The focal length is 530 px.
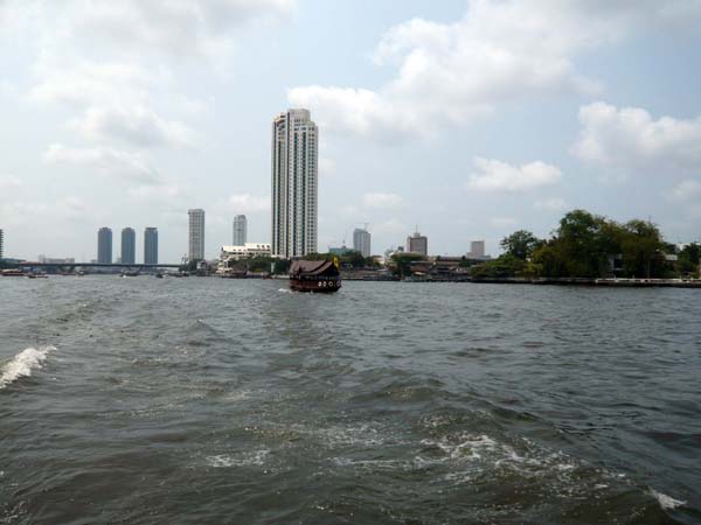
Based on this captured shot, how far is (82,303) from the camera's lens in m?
44.5

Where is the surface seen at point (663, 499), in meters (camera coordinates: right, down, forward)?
(4.22, 3.21, 7.11)

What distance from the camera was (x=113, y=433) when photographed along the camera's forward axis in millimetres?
9484

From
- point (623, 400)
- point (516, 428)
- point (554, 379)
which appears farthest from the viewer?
point (554, 379)

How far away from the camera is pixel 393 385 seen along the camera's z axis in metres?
13.9

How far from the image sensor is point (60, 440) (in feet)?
29.9

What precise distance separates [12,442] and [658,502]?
10085mm

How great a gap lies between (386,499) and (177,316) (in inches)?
1211

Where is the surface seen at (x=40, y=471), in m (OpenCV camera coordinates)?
(-4.51, 3.05, 7.64)

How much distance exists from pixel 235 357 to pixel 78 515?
1232 cm

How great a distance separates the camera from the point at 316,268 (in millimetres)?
73250

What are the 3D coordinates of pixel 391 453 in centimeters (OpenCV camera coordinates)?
(69, 316, 871)

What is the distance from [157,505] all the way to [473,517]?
3.95 m

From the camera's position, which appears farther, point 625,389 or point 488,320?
point 488,320

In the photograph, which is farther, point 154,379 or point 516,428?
point 154,379

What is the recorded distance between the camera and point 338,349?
815 inches

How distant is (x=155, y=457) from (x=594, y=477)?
668cm

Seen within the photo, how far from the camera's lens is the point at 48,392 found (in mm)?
12656

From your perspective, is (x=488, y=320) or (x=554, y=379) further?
(x=488, y=320)

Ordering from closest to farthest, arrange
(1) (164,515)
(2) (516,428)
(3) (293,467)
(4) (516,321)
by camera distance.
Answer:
(1) (164,515) < (3) (293,467) < (2) (516,428) < (4) (516,321)

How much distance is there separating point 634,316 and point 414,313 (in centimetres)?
1574

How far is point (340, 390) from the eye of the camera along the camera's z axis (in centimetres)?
1341

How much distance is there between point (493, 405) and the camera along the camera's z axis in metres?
12.0
